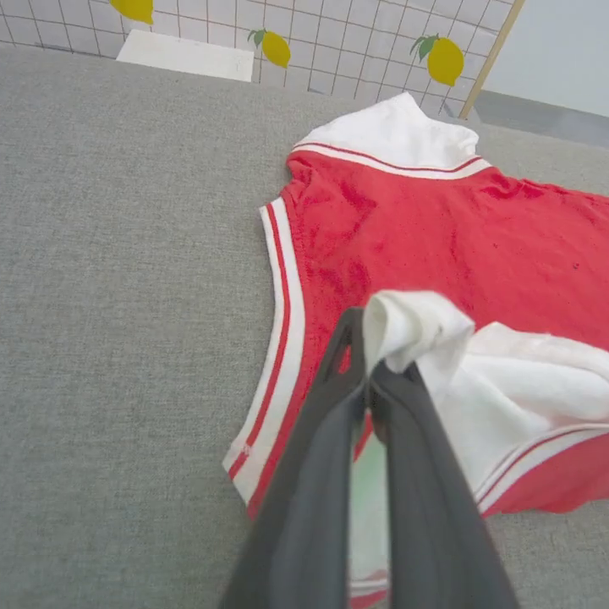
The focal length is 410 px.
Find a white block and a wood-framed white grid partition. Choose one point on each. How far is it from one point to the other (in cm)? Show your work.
White block: at (183, 56), depth ~ 73.1 cm
Wood-framed white grid partition: at (353, 34), depth ~ 77.7 cm
Gap across the image ~ 31.1 cm
Depth gap = 77.7 - 73.1 = 4.6 cm
Distance = sqrt(gap across the image**2 + depth gap**2) = sqrt(31.1**2 + 4.6**2) = 31.4 cm
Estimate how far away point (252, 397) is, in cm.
19.2
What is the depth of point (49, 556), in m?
0.146
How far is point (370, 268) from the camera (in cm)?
24.0
